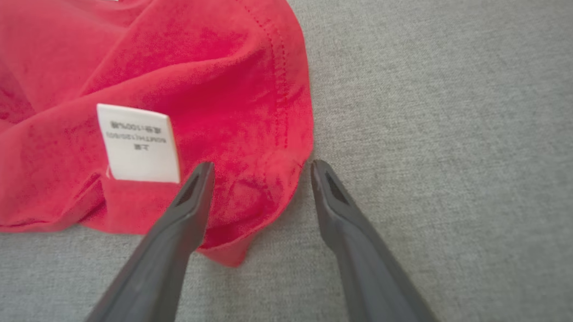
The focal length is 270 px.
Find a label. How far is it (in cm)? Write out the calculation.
Position in the image: (139, 144)
Opposite edges: (104, 141), (175, 145)
Span in the image = √((175 − 104)² + (145 − 141)²) = 71 px
Real span ≈ 2.7 cm
Distance from the camera = focal length × real span / span in the image = 270 × 2.7 / 71 = 10.3 cm
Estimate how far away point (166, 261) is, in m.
0.069
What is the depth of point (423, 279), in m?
0.086
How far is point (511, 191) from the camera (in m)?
0.093
